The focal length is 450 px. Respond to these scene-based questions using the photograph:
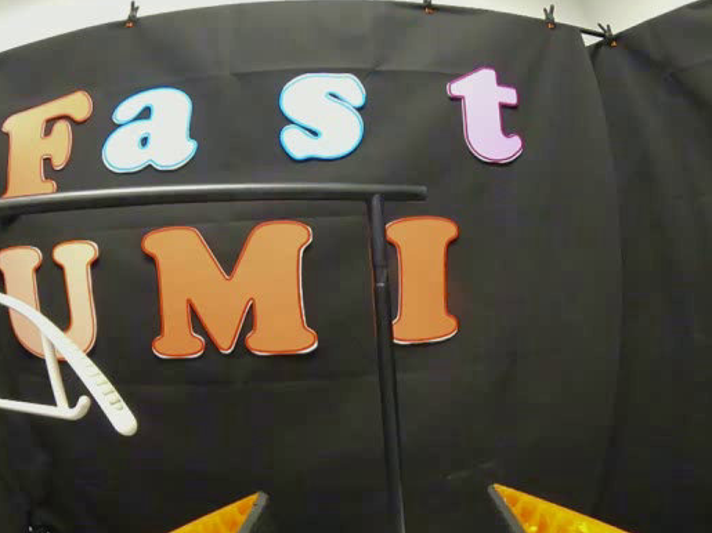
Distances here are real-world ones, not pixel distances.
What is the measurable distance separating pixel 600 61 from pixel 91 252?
1731mm

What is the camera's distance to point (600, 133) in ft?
3.976

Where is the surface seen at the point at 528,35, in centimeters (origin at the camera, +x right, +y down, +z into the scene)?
(55.9, -87.8, 118.9)

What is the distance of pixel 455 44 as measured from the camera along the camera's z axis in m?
1.138

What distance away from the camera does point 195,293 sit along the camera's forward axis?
95.8 cm

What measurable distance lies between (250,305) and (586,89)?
4.221 feet

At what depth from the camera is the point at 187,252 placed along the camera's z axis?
95.3 centimetres

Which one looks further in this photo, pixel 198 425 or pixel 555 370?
pixel 555 370

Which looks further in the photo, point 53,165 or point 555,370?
point 555,370

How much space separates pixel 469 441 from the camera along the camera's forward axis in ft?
3.528

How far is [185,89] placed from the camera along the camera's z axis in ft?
3.272

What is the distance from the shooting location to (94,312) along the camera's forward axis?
91.8 centimetres

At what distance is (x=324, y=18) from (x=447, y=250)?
0.835 m

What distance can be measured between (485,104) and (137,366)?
47.39 inches

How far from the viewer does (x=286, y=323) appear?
0.997 metres

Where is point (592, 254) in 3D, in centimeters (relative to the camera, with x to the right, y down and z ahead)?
(71.2, -4.9, 119.7)

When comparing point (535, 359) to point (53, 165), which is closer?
point (53, 165)

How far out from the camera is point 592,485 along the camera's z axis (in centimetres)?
113.9

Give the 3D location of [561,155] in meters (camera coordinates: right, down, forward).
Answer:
(0.609, -0.385, 1.176)

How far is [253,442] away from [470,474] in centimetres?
60.5

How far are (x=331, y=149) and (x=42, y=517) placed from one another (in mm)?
1521
